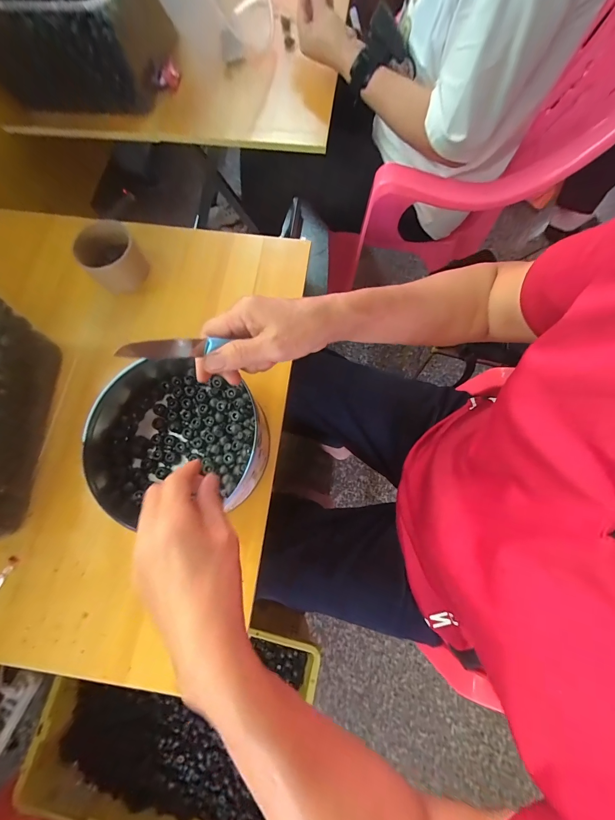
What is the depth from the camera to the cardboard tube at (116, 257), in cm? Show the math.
Opposite edges: (85, 227), (140, 287)
Actual size parallel to the image plane: about 11.7 cm
Size in the image = sqrt((140 - 85)^2 + (287 - 227)^2) = 81 px
Focal length: about 310 px
Distance = focal length * actual size / size in the image = 310 * 11.7 / 81 = 44.8 cm
